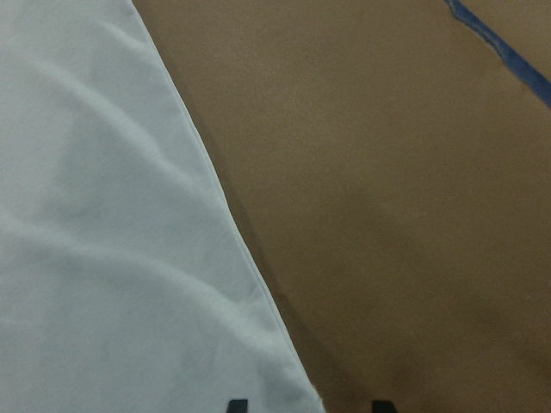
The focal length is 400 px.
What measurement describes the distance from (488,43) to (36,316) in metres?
0.272

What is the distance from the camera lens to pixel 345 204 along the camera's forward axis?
192mm

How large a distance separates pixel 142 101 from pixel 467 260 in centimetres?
19.4

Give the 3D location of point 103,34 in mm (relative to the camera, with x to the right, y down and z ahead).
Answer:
(-114, -112, 262)

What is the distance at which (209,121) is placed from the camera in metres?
0.223

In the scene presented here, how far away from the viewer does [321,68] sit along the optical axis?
0.224m

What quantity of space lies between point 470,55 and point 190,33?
0.539 feet

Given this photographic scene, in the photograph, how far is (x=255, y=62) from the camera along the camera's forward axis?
0.233 m

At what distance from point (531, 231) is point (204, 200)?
0.500ft

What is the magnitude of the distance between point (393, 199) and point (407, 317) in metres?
0.054

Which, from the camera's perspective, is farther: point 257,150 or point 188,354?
point 257,150

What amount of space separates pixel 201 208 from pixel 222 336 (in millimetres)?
64

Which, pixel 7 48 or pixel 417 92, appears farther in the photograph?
pixel 7 48

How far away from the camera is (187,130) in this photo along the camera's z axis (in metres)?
0.223

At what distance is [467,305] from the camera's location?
167 millimetres

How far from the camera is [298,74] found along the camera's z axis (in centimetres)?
22.5

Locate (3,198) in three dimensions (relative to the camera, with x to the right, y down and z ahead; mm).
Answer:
(-155, -4, 225)

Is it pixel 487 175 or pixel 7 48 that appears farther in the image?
pixel 7 48

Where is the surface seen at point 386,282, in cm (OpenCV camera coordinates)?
(4.8, 3.4, 17.6)

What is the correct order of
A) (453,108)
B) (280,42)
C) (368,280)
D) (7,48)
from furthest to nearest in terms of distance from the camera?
(7,48), (280,42), (453,108), (368,280)

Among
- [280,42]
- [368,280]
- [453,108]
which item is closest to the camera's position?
[368,280]

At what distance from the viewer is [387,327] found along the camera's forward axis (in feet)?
0.555

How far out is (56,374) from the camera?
7.26 inches
